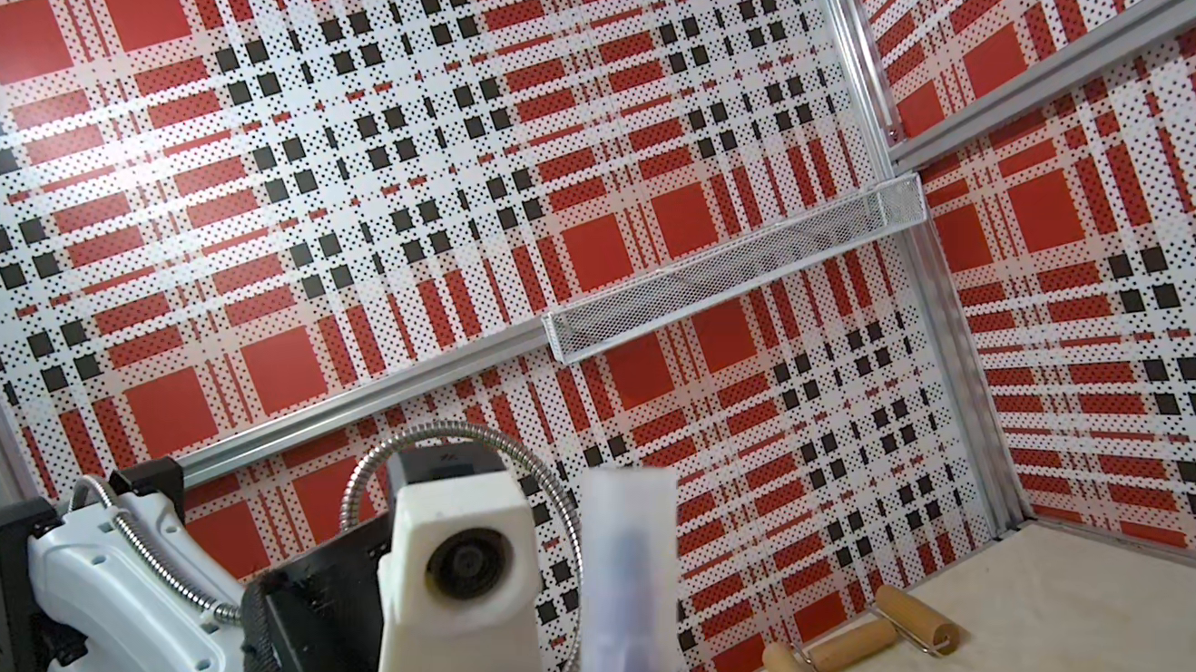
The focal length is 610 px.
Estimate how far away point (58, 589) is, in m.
0.33
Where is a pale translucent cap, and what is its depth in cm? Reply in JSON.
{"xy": [628, 661], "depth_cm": 9.0}
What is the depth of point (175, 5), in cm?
61.9
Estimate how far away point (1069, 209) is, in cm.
60.5
